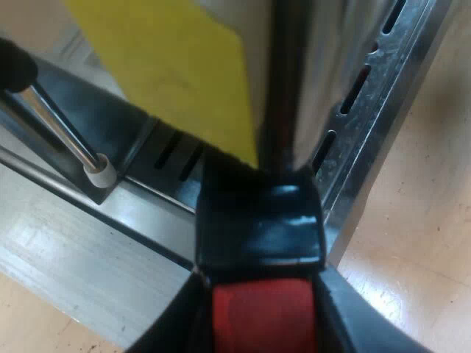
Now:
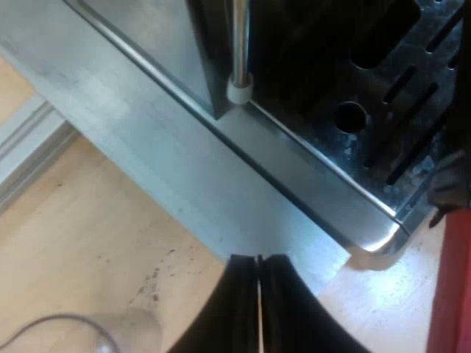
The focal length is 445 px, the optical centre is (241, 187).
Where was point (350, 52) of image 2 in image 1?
hidden
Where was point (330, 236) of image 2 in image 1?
hidden
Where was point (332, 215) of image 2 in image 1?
hidden
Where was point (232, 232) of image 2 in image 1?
[132, 318]
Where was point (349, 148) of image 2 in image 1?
hidden
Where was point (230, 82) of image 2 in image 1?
[86, 171]
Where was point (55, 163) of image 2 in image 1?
out of view
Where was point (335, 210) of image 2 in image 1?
hidden
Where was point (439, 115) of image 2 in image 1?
[316, 152]
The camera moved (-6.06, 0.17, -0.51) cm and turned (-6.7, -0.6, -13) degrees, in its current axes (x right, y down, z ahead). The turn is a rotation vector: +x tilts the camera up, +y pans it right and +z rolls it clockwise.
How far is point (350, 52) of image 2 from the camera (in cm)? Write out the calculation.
In image 1: hidden, so can't triangulate
Depth by eye ~ 26.5 cm
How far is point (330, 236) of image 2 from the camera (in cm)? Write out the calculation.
In image 1: hidden, so can't triangulate
Depth by eye ~ 24.9 cm
